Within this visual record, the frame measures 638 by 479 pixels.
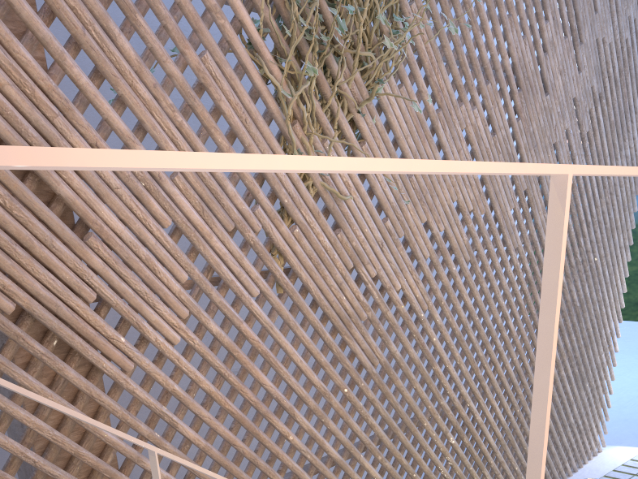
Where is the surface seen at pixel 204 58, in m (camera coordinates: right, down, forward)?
(-0.31, -0.45, 2.16)

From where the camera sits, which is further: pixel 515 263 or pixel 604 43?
pixel 604 43

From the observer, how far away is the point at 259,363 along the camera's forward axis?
13.6 ft

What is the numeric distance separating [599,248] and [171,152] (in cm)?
488

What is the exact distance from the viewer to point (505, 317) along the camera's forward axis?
3.77m

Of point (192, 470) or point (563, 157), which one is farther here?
point (563, 157)

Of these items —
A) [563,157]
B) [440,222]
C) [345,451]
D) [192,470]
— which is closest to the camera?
[192,470]

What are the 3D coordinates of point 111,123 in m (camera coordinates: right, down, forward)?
(-0.52, -0.26, 1.91)

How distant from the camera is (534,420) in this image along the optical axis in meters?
0.68

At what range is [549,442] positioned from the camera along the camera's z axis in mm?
4407

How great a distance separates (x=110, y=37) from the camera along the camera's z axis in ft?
6.38

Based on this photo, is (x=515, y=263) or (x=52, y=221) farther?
(x=515, y=263)

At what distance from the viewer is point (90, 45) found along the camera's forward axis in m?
1.88

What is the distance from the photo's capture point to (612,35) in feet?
15.2

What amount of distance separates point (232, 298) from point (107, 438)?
2.24 metres

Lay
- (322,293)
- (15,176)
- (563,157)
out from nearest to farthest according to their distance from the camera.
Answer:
(15,176) < (322,293) < (563,157)

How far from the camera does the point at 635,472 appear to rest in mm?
4797

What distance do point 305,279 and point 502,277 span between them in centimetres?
158

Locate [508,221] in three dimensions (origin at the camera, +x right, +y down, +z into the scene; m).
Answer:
(0.96, -0.08, 3.70)

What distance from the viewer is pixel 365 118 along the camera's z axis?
2.75 metres

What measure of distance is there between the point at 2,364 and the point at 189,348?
0.63 m

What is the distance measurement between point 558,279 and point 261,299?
5.78 feet

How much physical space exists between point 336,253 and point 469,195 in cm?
102
